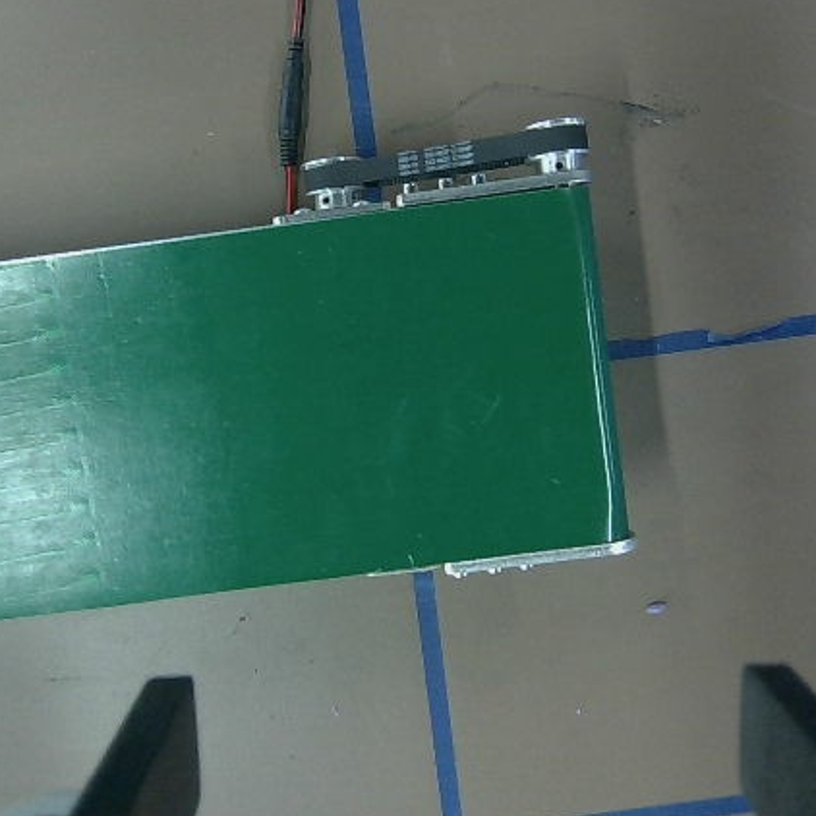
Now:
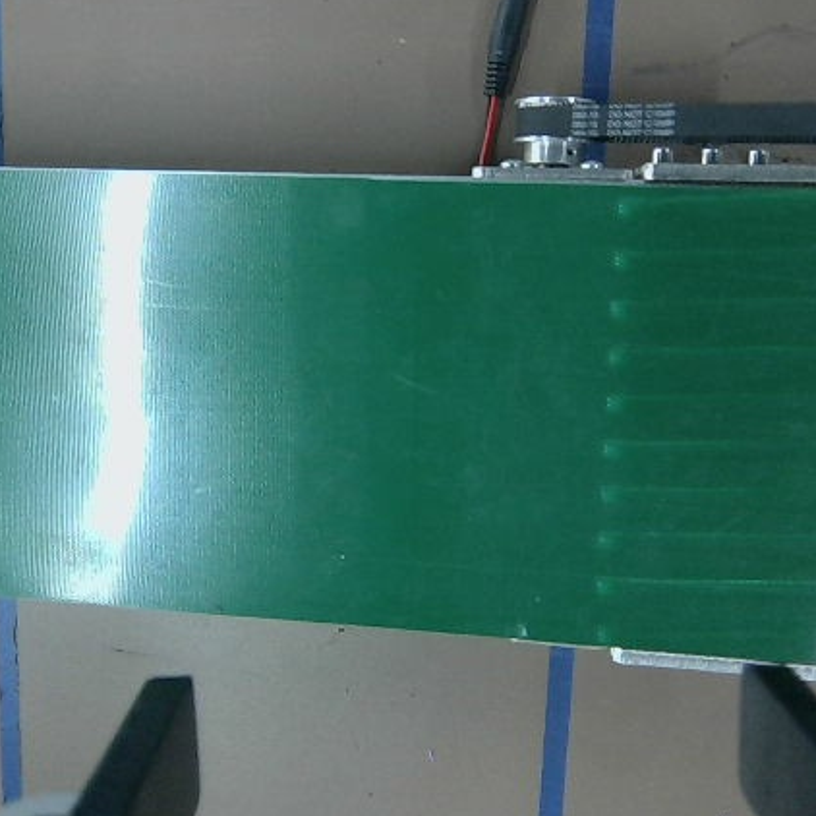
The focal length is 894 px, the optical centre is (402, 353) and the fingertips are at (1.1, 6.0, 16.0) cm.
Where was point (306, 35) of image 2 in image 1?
[133, 139]
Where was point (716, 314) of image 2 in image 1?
[471, 294]
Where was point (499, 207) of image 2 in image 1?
[298, 243]
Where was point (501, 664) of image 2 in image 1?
[376, 617]
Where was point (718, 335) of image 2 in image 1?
[476, 310]
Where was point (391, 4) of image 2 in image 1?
[197, 107]
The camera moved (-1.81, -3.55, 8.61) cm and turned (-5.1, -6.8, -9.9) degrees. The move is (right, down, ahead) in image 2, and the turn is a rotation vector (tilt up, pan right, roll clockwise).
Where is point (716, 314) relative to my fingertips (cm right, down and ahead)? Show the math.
Same point in image 1: (471, 294)
Lens distortion: small
With the camera's turn undone = (471, 294) rotated by (5.1, 6.8, 9.9) degrees = (596, 234)
Parallax in x = 596 - 716 = -120 px
Pixels from centre = 596 - 402 = 194 px
Depth = (focal length * move right - pixels from centre * move ahead) / parallax = (894 * (-1.81) - 194 * 8.61) / (-120) = (-1618.14 - 1670.34) / (-120) = -3288.48 / (-120) = 27.4 cm
Right of the camera = (x - centre x) * depth / focal length = (716 - 402) * 27.4 / 894 = 9.6 cm
Down from the camera = (y - centre y) * depth / focal length = (314 - 353) * 27.4 / 894 = -1.2 cm
Offset = (right, down, depth) - fingertips = (9.6, -1.2, 27.4) - (1.1, 6.0, 16.0) = (8.5, -7.2, 11.4) cm
Would the fingertips close on that exact spot? no
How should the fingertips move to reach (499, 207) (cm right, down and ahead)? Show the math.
Same point in image 1: (298, 243)
Lens distortion: small
With the camera's turn undone = (298, 243) rotated by (5.1, 6.8, 9.9) degrees = (431, 155)
Parallax in x = 431 - 499 = -68 px
Pixels from centre = 431 - 402 = 29 px
Depth = (focal length * move right - pixels from centre * move ahead) / parallax = (894 * (-1.81) - 29 * 8.61) / (-68) = (-1618.14 - 249.69) / (-68) = -1867.83 / (-68) = 27.5 cm
Right of the camera = (x - centre x) * depth / focal length = (499 - 402) * 27.5 / 894 = 3.0 cm
Down from the camera = (y - centre y) * depth / focal length = (207 - 353) * 27.5 / 894 = -4.5 cm
Offset = (right, down, depth) - fingertips = (3.0, -4.5, 27.5) - (1.1, 6.0, 16.0) = (1.9, -10.5, 11.5) cm
Would the fingertips close on that exact spot? no
